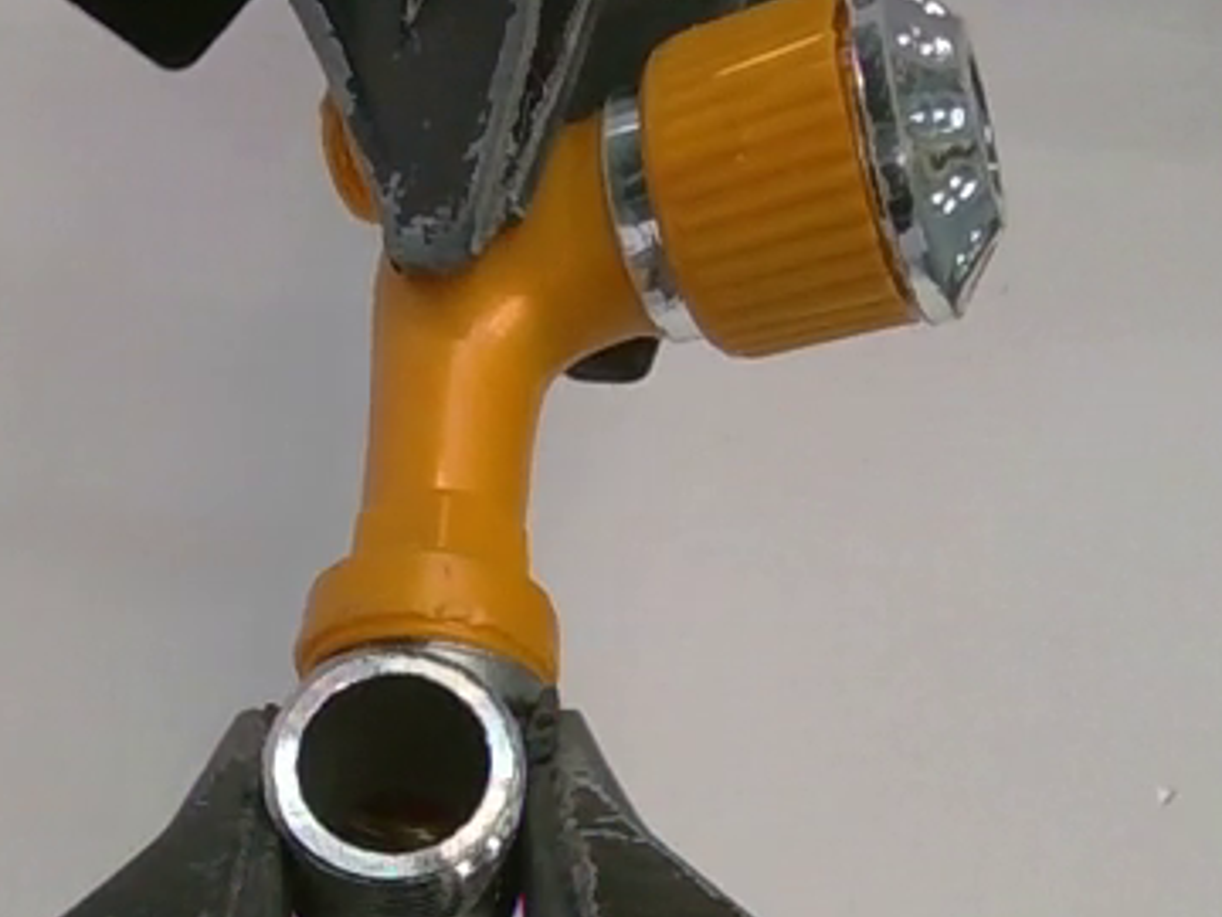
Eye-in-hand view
If the items were listed from top to bottom as they appear in the image, would the ribbed orange knob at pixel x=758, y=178 come before the fitting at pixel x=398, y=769?
yes
For someone standing behind the camera and facing the same way, is the fitting to their right or left of the ribbed orange knob?
left
Suppose a robot must pull the fitting, not push it, so it ends up further off-centre in the image. Which side of the fitting should the gripper hold, left or right?
left
If fog creeps into the image from the top edge, which of the fitting or the ribbed orange knob is swallowed first?
the ribbed orange knob
